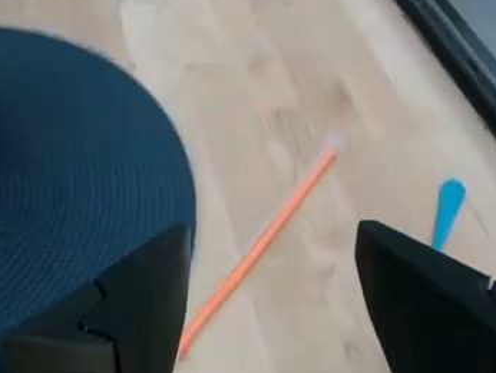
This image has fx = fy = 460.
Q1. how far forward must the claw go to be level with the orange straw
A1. about 21.4 cm

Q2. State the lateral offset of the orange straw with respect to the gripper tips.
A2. 3.6 cm right

